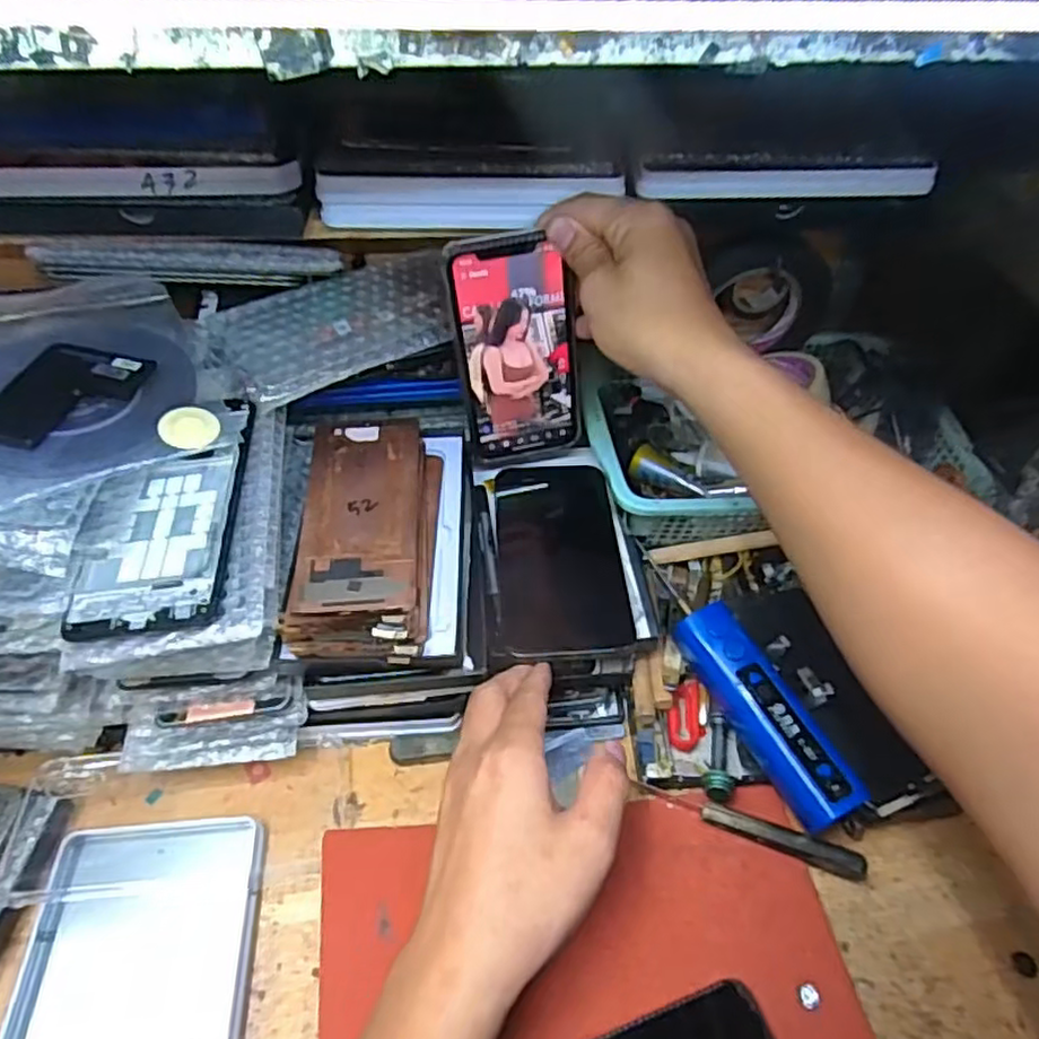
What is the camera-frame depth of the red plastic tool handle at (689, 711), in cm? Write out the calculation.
Edge pixels: (687, 678), (687, 753)
Physical size across the line of sight ≈ 4.6 cm
Size in pixels = 753 - 678 = 75 px
Focal length ≈ 740 px
Depth = focal length * physical size / size in pixels = 740 * 4.6 / 75 = 45.4 cm
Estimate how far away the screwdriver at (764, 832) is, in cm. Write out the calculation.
Edge pixels: (633, 784), (867, 871)
Physical size across the line of sight ≈ 13.7 cm
Size in pixels = sqrt((867 - 633)^2 + (871 - 784)^2) = 250 px
Depth = focal length * physical size / size in pixels = 740 * 13.7 / 250 = 40.6 cm
